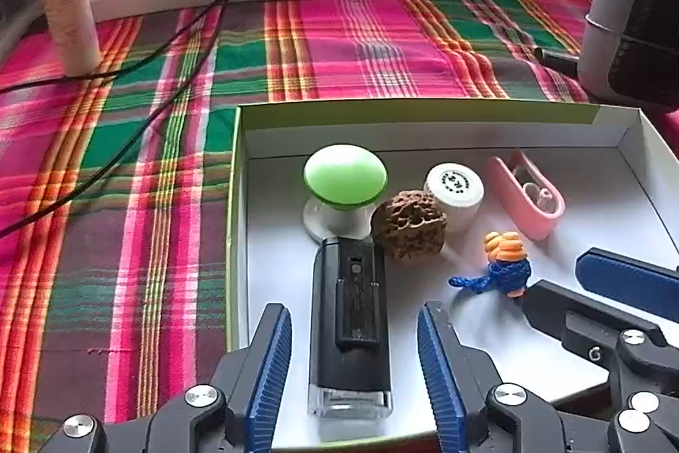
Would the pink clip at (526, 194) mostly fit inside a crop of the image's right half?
yes

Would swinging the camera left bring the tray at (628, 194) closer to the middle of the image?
no

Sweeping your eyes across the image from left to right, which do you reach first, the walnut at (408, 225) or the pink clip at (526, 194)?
the walnut

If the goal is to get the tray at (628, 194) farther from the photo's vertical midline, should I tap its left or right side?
left

